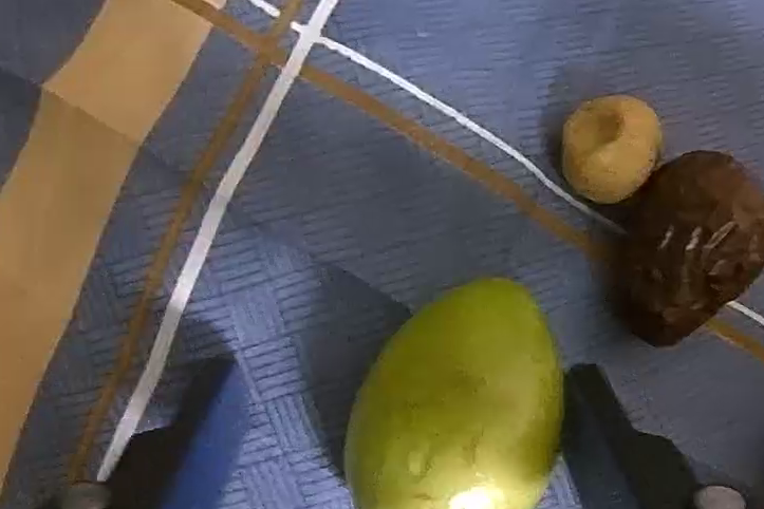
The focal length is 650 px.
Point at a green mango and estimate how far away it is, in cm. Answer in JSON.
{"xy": [451, 441], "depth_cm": 9.8}
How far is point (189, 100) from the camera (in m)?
0.13
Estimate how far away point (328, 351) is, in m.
0.13
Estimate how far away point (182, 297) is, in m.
0.12
